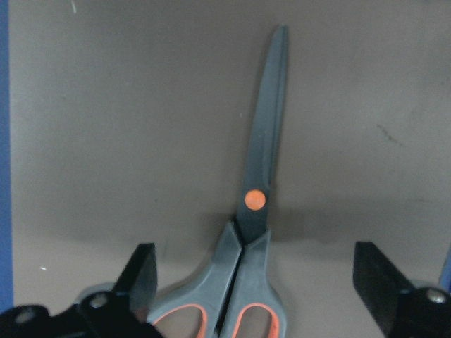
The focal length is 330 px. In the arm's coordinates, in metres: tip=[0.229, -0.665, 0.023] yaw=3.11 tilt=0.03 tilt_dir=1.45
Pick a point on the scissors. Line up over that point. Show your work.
Scissors: at (254, 232)
Where the gripper would land: (254, 244)
Gap right in the picture ≈ 0.000 m
Gap up in the picture ≈ 0.005 m
Picture right, in the arm's axes = (cos(yaw), sin(yaw)) = (cos(3.11), sin(3.11)) = (-1.000, 0.032)
Picture up, in the arm's axes = (-sin(yaw), cos(yaw)) = (-0.032, -1.000)
Move = gap right × picture right + gap up × picture up = 0.000 × (-1.000, 0.032) + 0.005 × (-0.032, -1.000) = (0.000, -0.005) m
New position = tip + move = (0.229, -0.665) + (0.000, -0.005) = (0.229, -0.670) m
Length of the move = √(0.000² + (-0.005)²) = 0.005 m
Lined up already (within 0.02 m)? 0.005 < 0.02, so yes
